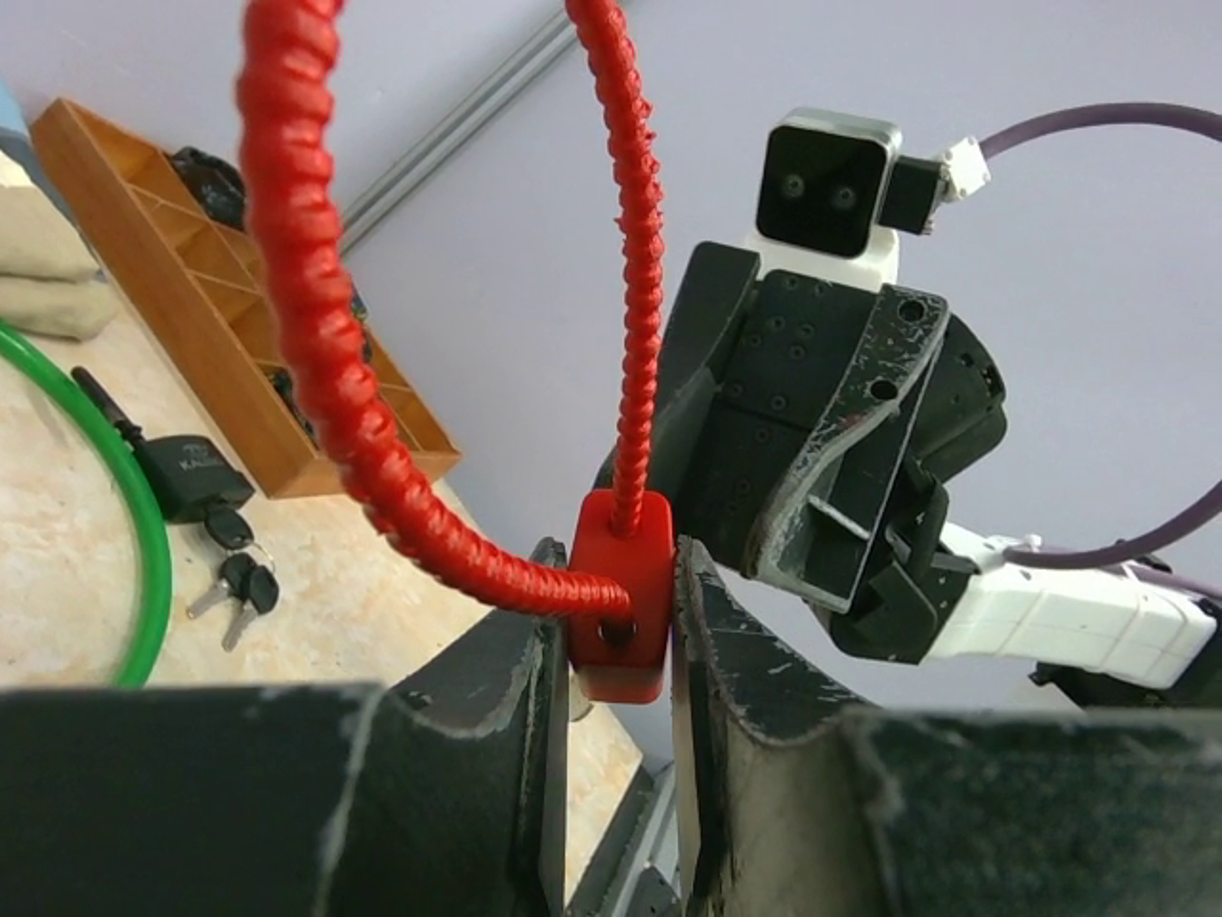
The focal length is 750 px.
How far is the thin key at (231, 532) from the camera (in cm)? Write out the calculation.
Actual size ≈ 3.0 cm
Edge pixels: (209, 510), (246, 547)
Size in pixels = √((246 − 209)² + (547 − 510)²) = 52 px
Depth = focal length × actual size / size in pixels = 750 × 3.0 / 52 = 43.3 cm
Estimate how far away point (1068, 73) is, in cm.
74.7
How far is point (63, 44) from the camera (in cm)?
55.2
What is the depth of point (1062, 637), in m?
0.39
